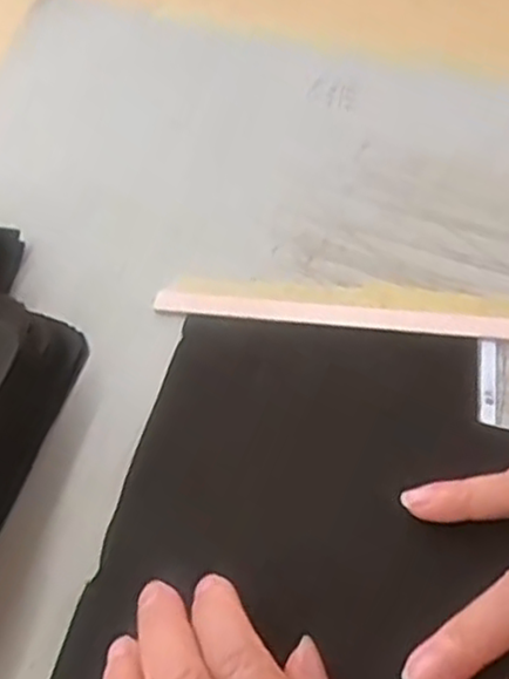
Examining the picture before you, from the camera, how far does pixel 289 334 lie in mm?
354

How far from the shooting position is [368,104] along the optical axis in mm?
415

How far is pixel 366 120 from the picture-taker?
411 mm

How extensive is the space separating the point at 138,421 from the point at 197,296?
0.204ft

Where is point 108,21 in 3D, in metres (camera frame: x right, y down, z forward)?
(-0.079, -0.172, 0.446)

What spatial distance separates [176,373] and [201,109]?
0.144 m

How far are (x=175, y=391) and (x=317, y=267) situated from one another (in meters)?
0.086

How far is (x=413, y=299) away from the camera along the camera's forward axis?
36.2cm

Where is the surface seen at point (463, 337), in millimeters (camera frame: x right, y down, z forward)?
(87, -1, 348)

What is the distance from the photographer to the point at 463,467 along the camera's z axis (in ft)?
1.071

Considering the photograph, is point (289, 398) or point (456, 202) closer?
point (289, 398)

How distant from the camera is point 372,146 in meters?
0.404

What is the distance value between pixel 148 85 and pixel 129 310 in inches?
5.09

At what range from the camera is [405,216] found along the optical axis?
0.384 meters

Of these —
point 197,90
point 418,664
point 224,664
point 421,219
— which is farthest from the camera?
point 197,90

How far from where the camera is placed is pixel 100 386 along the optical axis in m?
0.353

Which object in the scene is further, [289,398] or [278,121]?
[278,121]

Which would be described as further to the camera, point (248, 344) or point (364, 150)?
point (364, 150)

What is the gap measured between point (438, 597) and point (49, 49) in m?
0.333

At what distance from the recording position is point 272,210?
391mm

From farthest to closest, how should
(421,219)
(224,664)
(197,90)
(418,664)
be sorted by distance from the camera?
(197,90), (421,219), (418,664), (224,664)

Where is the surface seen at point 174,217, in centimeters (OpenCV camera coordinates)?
(-3.8, -5.7, 38.9)

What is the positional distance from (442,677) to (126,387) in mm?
166
